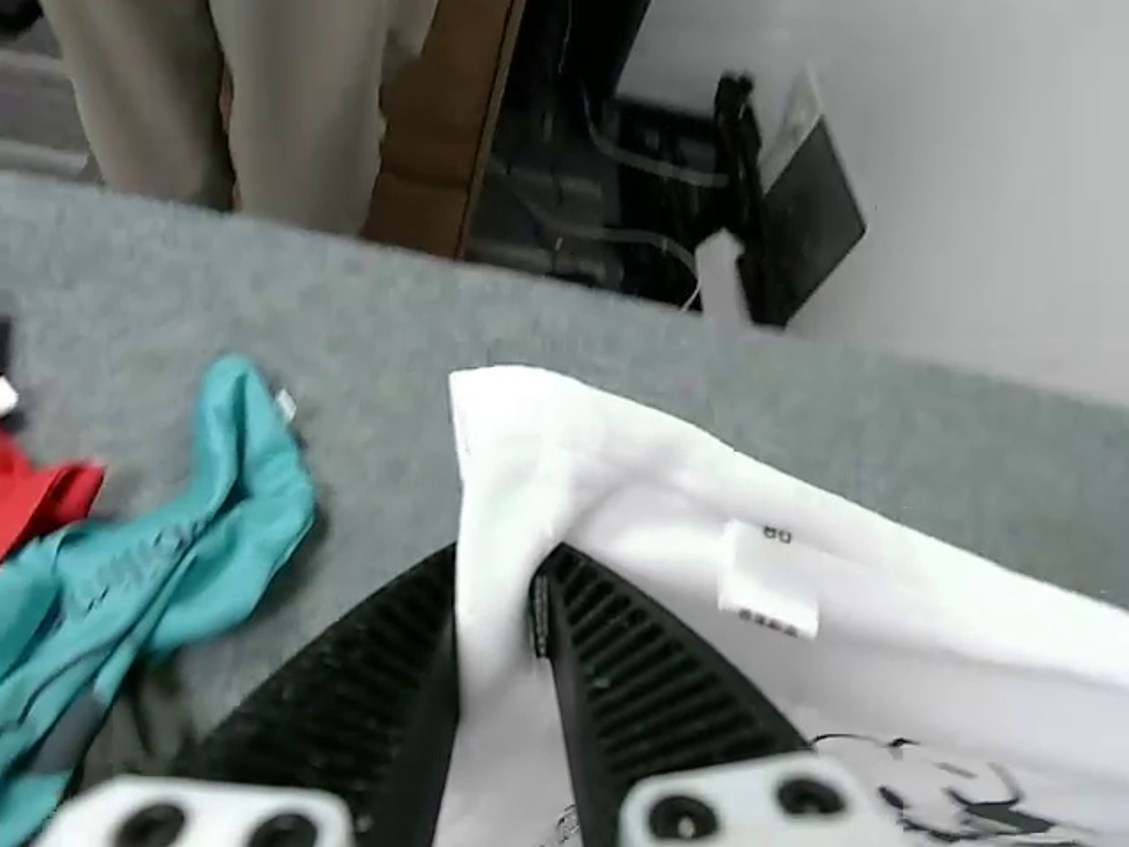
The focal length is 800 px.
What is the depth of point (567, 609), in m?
0.115
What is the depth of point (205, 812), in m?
0.071
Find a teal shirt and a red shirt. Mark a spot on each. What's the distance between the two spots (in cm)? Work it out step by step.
Teal shirt: pixel (157, 546), depth ≈ 37.8 cm
Red shirt: pixel (46, 494), depth ≈ 38.9 cm
Difference across the image ≈ 6.3 cm
Depth difference = 38.9 − 37.8 = 1.1 cm
Distance = √(difference across the image² + depth difference²) = √(6.3² + 1.1²) = 6.4 cm
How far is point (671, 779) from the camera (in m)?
0.077
